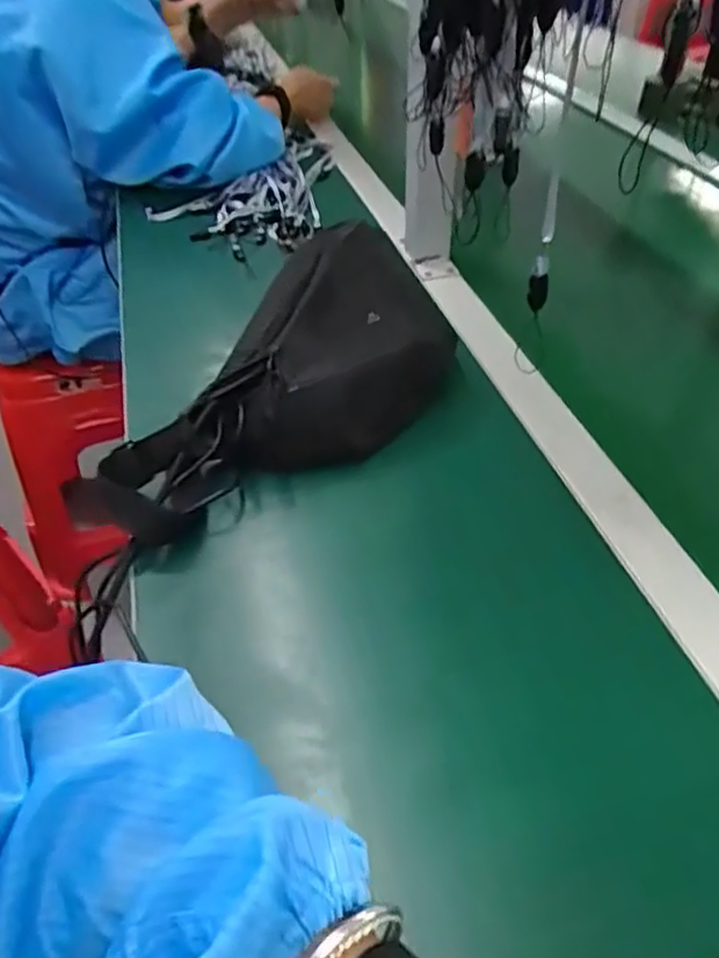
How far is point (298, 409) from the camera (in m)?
0.469
